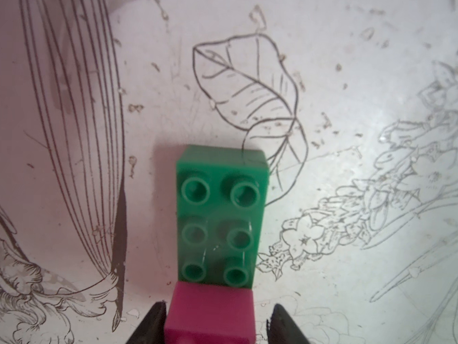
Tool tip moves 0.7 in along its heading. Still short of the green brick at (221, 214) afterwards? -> no
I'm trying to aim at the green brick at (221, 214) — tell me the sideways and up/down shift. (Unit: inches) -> 0.0 in right; 1.7 in up
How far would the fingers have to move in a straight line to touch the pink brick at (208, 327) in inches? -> 0.8 in
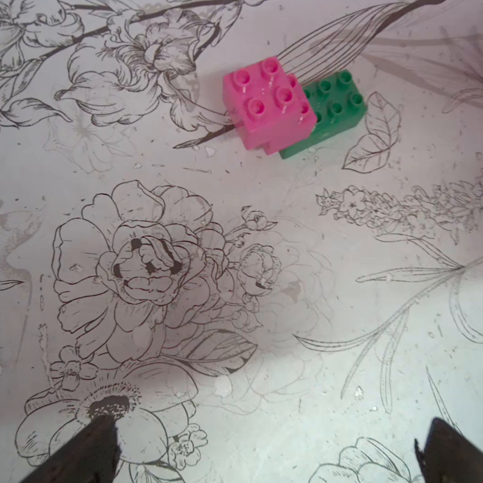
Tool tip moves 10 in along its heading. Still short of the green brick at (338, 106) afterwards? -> no
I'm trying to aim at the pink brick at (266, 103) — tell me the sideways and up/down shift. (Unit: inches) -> 0.1 in left; 3.3 in up
